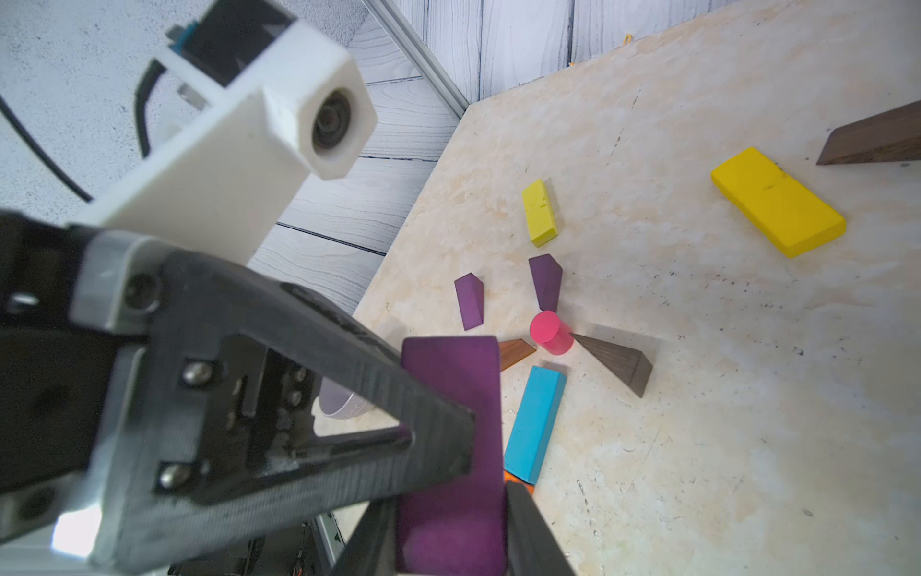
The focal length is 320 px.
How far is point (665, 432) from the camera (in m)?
0.224
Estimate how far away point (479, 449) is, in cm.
8.0
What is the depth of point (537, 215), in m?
0.378
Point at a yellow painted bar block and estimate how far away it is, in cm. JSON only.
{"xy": [788, 212], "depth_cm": 21.5}
